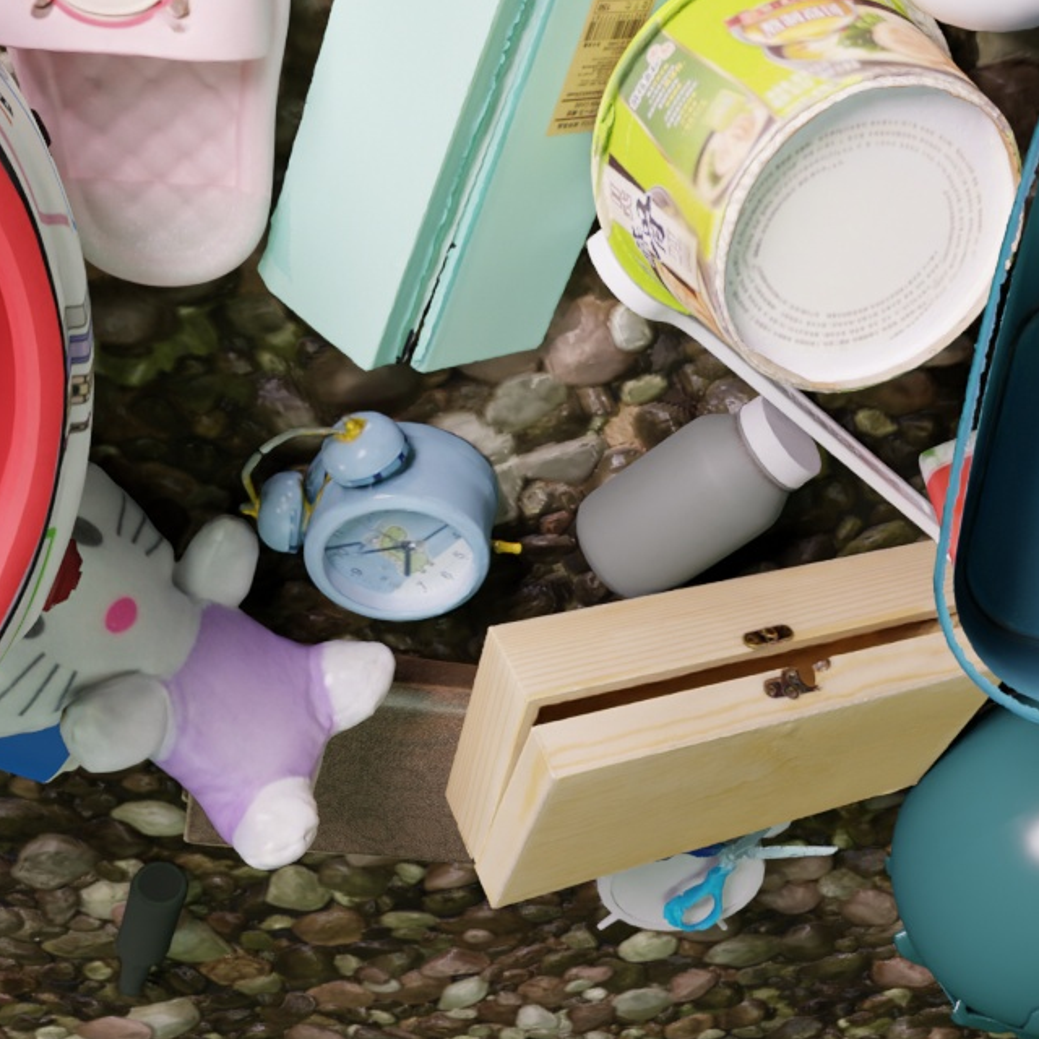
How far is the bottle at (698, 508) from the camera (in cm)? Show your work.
Endpoints: (592, 571), (802, 431)
True span ≈ 11.5 cm
Span in pixels = sqrt((802 - 592)^2 + (571 - 431)^2) = 252 px
Focal length ≈ 1490 px
Distance from the camera = focal length * true span / span in pixels = 1490 * 11.5 / 252 = 68.0 cm
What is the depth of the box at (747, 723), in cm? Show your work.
Endpoints: (447, 783), (943, 636)
True span ≈ 24.6 cm
Span in pixels = sqrt((943 - 447)^2 + (783 - 636)^2) = 517 px
Distance from the camera = focal length * true span / span in pixels = 1490 * 24.6 / 517 = 70.9 cm
